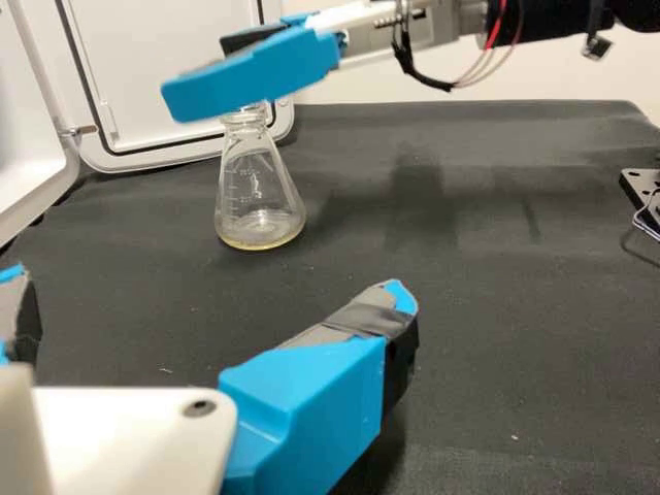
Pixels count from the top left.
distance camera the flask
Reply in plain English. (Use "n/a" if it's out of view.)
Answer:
From the viewpoint of this photo, the flask is 14.4 in away.
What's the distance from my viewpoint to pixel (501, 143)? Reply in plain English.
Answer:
The estimated depth of pixel (501, 143) from the camera is 21.9 in.
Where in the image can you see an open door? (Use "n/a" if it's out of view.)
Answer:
(156, 72)
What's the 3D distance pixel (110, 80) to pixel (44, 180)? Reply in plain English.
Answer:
A straight line from pixel (110, 80) to pixel (44, 180) would be 5.0 in long.
